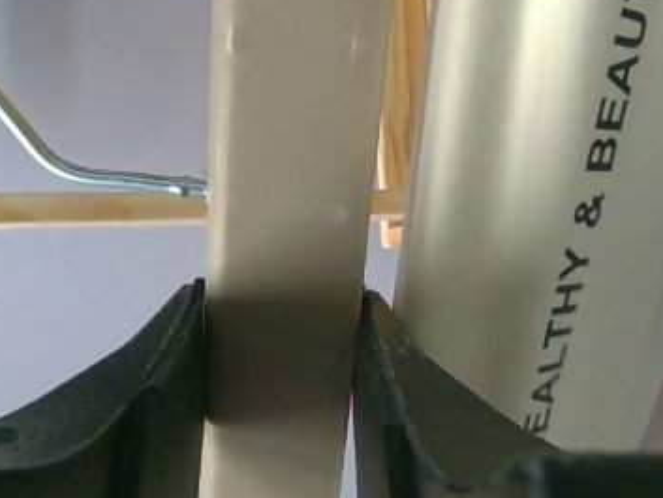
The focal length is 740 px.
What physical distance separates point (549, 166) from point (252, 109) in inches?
1.91

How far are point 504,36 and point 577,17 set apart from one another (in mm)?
11

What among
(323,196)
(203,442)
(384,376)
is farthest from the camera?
(323,196)

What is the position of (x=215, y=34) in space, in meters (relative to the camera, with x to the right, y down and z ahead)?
(-0.018, -0.034, 0.114)

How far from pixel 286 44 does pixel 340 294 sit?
0.043 m

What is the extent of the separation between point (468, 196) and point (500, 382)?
0.119 feet

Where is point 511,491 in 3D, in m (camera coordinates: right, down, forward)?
(0.008, 0.010, 0.032)

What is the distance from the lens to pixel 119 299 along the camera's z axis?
0.597 metres

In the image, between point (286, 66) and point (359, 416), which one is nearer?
point (359, 416)

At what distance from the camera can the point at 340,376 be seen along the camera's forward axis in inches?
3.83

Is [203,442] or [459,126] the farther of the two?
[459,126]

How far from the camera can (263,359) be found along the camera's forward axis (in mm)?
115

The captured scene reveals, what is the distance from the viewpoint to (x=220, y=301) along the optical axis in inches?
5.09

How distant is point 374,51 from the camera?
113mm

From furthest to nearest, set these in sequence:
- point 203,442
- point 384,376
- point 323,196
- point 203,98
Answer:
1. point 203,98
2. point 323,196
3. point 384,376
4. point 203,442

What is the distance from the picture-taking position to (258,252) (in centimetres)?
12.6

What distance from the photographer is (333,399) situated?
9.0cm

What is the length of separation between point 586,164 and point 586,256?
17 mm

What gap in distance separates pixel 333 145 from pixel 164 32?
54.3 cm

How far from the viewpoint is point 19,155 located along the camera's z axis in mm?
579

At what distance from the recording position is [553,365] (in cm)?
13.6

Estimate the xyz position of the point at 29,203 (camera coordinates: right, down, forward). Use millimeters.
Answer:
(-172, -26, 413)

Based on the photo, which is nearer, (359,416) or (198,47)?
(359,416)
